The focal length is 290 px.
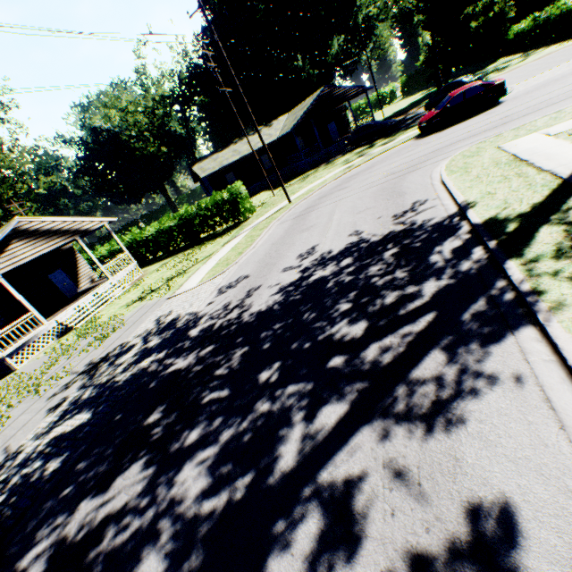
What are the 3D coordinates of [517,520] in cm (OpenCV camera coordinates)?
(212, 215, 262)

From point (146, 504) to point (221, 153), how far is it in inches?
1496

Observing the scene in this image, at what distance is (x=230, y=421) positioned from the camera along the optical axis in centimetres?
522

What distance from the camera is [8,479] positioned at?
672cm

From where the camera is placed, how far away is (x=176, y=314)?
11258 millimetres

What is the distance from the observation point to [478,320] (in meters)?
4.69

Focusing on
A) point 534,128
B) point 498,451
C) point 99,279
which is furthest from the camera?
point 99,279

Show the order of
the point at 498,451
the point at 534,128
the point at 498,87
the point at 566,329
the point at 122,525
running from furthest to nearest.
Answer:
the point at 498,87, the point at 534,128, the point at 122,525, the point at 566,329, the point at 498,451

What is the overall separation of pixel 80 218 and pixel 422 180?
2071 cm

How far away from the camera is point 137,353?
31.6 ft

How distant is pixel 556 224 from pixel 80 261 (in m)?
29.0

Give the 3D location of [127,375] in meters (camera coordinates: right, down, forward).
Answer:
(-4.75, 2.69, 8.55)

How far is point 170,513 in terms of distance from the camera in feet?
13.8

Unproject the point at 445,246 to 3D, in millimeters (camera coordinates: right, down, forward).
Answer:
(3887, -969, 6969)

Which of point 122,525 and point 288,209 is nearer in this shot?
point 122,525

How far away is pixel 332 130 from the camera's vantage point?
3738 cm

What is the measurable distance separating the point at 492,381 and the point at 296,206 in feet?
53.3

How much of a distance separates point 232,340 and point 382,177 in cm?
1221

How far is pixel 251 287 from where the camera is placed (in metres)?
10.2

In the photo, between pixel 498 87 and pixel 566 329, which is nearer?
pixel 566 329

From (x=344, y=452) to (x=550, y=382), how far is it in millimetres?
2669

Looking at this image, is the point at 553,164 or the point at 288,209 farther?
the point at 288,209

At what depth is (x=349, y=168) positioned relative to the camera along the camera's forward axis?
2105 centimetres
